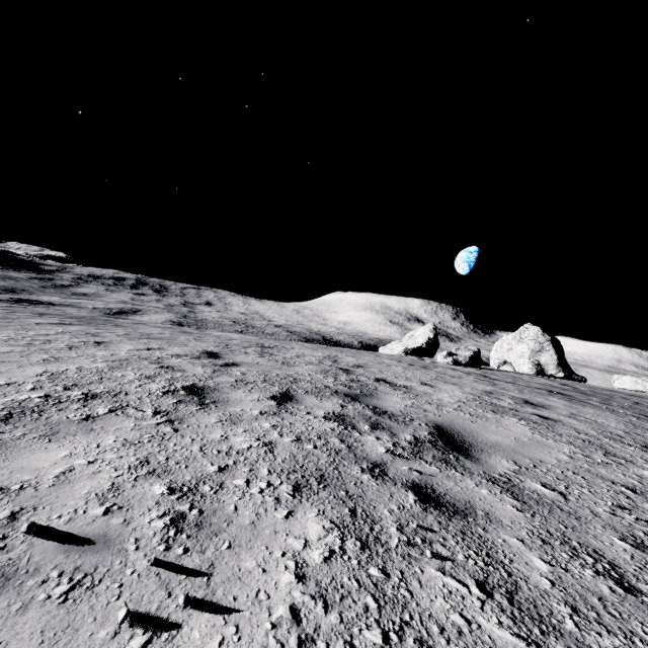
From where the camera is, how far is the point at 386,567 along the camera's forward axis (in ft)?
4.59

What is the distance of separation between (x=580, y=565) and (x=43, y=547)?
95.0 inches

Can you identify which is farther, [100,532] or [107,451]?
[107,451]

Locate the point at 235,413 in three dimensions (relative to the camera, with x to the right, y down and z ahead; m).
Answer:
(-0.85, 0.86, 3.12)

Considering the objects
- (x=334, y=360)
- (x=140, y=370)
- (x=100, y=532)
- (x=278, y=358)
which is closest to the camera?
(x=100, y=532)

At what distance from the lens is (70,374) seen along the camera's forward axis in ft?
12.2

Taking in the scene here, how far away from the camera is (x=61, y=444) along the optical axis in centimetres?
210

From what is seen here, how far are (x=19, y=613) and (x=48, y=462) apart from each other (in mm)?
1090

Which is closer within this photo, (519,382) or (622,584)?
(622,584)

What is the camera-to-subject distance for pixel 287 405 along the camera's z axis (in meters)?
3.69

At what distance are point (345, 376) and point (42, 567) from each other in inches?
224

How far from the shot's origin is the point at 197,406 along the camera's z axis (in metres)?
3.19

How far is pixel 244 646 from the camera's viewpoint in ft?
3.28

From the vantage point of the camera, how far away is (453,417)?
14.0ft

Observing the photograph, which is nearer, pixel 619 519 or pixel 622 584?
pixel 622 584

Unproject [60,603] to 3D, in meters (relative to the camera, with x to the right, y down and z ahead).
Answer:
(-0.86, 0.92, 1.06)

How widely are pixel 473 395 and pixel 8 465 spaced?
21.6 feet

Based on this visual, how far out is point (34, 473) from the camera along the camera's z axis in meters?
1.76

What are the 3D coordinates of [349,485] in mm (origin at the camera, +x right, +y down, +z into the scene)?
(163, 1017, 2041)

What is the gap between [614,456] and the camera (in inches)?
140

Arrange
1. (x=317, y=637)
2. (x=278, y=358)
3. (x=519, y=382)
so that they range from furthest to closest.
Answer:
(x=519, y=382)
(x=278, y=358)
(x=317, y=637)

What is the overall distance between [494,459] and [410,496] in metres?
1.32

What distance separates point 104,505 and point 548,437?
14.5 ft
